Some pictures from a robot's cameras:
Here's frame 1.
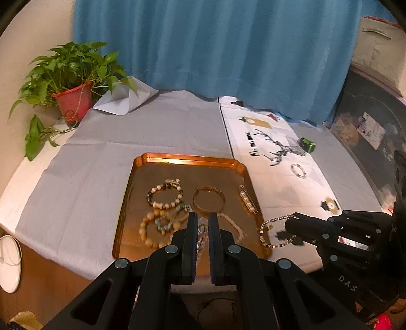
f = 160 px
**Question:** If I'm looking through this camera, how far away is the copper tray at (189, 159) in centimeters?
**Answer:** 36.5

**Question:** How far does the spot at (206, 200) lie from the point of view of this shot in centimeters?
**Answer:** 29.9

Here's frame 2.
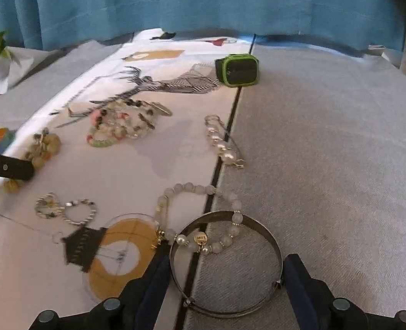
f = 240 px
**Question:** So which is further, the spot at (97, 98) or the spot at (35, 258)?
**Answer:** spot at (97, 98)

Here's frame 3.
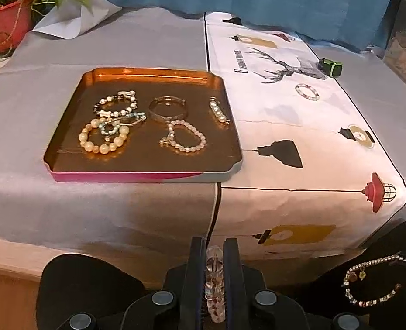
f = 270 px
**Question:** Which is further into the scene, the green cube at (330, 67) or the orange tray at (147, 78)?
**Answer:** green cube

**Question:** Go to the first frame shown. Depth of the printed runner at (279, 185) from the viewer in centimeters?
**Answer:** 35.6

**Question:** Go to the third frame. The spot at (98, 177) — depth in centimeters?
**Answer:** 28.6

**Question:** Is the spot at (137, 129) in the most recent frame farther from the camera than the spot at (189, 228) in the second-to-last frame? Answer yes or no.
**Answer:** yes

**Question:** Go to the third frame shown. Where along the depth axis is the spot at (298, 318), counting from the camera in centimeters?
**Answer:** 6.7

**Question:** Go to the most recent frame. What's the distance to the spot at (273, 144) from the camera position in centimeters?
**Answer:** 37.3

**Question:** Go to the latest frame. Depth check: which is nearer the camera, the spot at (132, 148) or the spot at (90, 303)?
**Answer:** spot at (90, 303)

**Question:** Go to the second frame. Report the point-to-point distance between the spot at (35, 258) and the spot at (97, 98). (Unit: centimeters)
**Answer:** 23.0

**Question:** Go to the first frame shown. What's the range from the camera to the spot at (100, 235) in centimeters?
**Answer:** 21.2

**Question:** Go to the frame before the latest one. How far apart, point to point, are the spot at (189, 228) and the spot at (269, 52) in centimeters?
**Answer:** 37.9

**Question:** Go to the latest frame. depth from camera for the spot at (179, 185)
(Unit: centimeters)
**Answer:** 30.2

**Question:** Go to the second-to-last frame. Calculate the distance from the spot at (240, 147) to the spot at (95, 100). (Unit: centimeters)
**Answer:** 21.5

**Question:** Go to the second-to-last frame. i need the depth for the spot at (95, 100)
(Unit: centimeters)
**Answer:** 28.9

